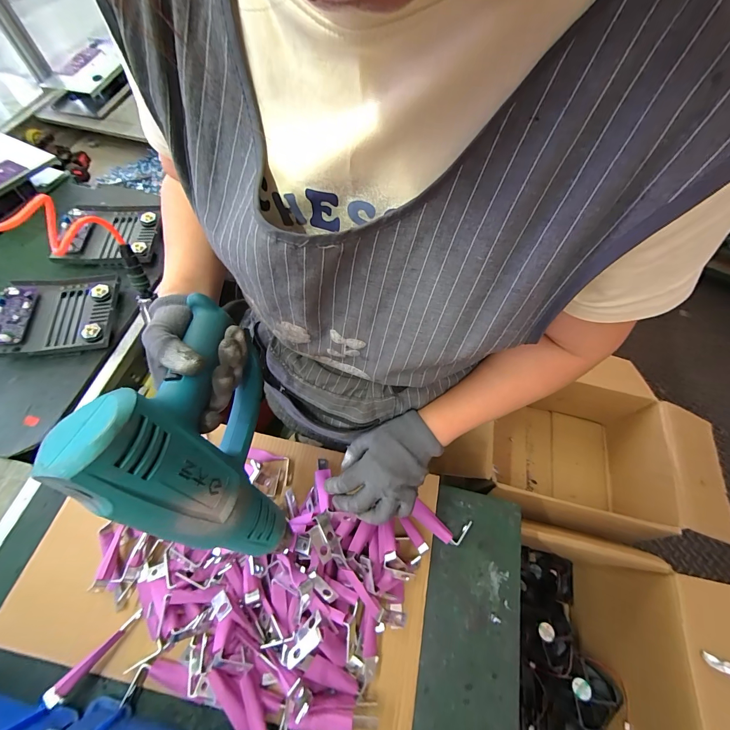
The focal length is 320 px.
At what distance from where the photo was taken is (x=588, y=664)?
2.044 feet

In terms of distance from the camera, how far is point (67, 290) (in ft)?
1.948

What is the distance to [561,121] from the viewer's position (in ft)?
0.468

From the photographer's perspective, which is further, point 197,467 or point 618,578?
point 618,578

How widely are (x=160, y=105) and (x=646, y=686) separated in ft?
3.248

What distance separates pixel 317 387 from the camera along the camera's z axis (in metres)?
0.373

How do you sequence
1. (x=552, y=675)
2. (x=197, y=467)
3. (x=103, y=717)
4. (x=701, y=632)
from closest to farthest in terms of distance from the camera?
(x=197, y=467) < (x=103, y=717) < (x=701, y=632) < (x=552, y=675)

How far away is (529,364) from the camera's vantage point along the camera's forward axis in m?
0.342

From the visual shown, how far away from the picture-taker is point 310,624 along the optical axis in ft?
1.179

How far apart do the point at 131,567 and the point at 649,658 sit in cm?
83.2

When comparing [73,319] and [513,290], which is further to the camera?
[73,319]

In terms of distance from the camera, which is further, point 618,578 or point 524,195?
point 618,578

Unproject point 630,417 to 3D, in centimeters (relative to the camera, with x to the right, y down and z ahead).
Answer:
(67.7, 13.4, 81.9)

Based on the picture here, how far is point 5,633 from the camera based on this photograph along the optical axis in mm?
379

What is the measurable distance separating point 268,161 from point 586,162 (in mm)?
171

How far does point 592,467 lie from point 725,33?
3.089 ft

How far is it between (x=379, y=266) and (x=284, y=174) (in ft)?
0.261

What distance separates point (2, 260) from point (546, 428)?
1.276 m

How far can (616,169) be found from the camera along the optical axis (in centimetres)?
14.0

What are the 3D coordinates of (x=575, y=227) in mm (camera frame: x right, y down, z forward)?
(103, -67, 157)

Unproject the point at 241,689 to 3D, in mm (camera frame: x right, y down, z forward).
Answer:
(-135, 355, 351)

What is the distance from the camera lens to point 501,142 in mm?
156

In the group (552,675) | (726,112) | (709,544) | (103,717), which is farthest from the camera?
(709,544)
